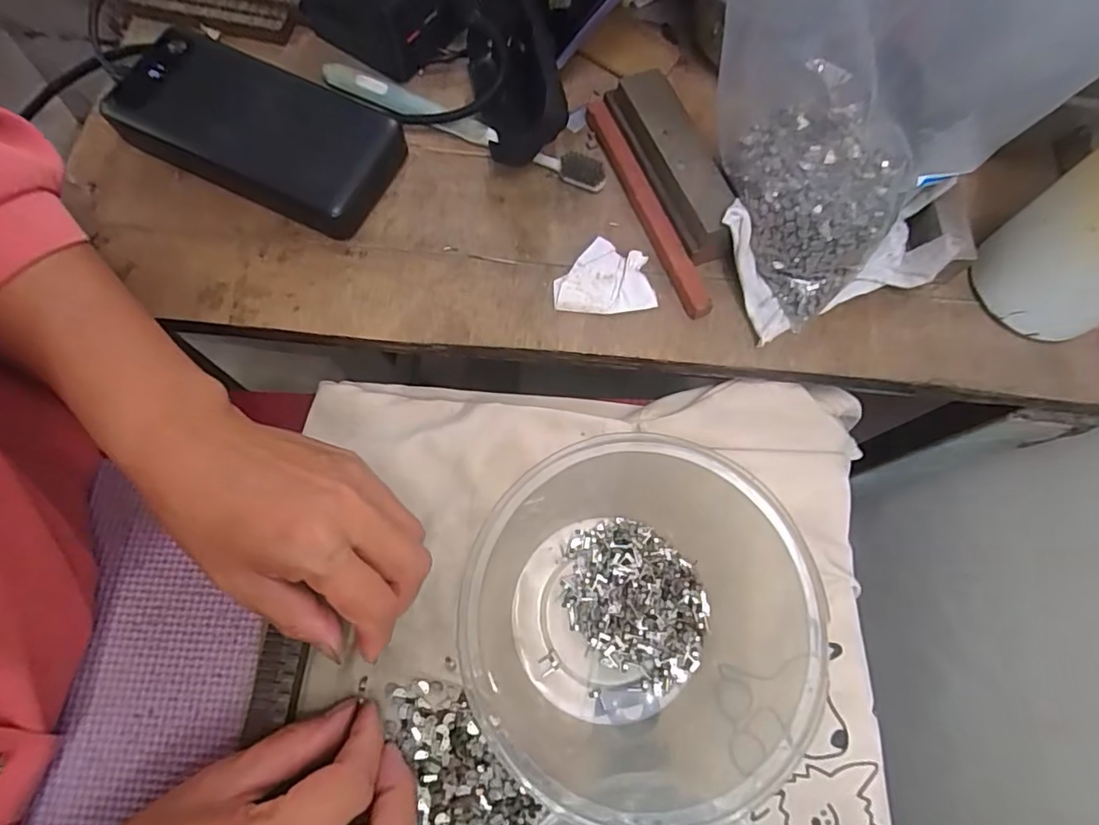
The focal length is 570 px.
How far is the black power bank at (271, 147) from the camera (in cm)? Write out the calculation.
Edges: (128, 71), (386, 190)
Actual size parallel to the image plane ~ 15.8 cm
Apparent size = sqrt((386 - 128)**2 + (190 - 71)**2) = 284 px
Distance = focal length * actual size / apparent size = 570 * 15.8 / 284 = 31.7 cm
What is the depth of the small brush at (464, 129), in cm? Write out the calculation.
Edges: (322, 67), (606, 180)
Actual size parallel to the image plane ~ 18.0 cm
Apparent size = sqrt((606 - 322)**2 + (180 - 67)**2) = 306 px
Distance = focal length * actual size / apparent size = 570 * 18.0 / 306 = 33.5 cm
